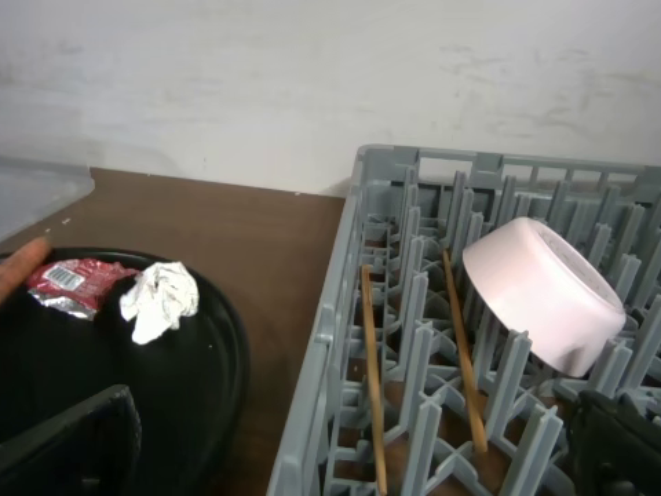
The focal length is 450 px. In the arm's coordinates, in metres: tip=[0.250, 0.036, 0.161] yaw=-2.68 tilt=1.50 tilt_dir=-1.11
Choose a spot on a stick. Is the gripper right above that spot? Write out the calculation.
Stick: pixel (368, 331)
Going straight down, the gripper lands: below the picture
Gap right in the picture ≈ 0.022 m
Gap up in the picture ≈ 0.218 m
Picture right, in the arm's axes = (cos(yaw), sin(yaw)) = (cos(-2.68), sin(-2.68)) = (-0.895, -0.445)
Picture up, in the arm's axes = (-sin(yaw), cos(yaw)) = (0.445, -0.895)
Move = gap right * picture right + gap up * picture up = 0.022 * (-0.895, -0.445) + 0.218 * (0.445, -0.895) = (0.077, -0.205) m
New position = tip + move = (0.250, 0.036) + (0.077, -0.205) = (0.327, -0.169) m
Distance to move = sqrt(0.077^2 + (-0.205)^2) = 0.219 m
Lined up (within 0.02 m)? 0.219 >= 0.02, so no
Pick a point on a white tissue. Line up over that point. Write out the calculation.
White tissue: pixel (160, 301)
Going straight down, the gripper lands: below the picture
Gap right in the picture ≈ -0.151 m
Gap up in the picture ≈ 0.239 m
Picture right, in the arm's axes = (cos(yaw), sin(yaw)) = (cos(-2.68), sin(-2.68)) = (-0.895, -0.445)
Picture up, in the arm's axes = (-sin(yaw), cos(yaw)) = (0.445, -0.895)
Move = gap right * picture right + gap up * picture up = -0.151 * (-0.895, -0.445) + 0.239 * (0.445, -0.895) = (0.241, -0.147) m
New position = tip + move = (0.250, 0.036) + (0.241, -0.147) = (0.491, -0.111) m
Distance to move = sqrt(0.241^2 + (-0.147)^2) = 0.282 m
Lined up already (within 0.02 m)? 0.282 >= 0.02, so no
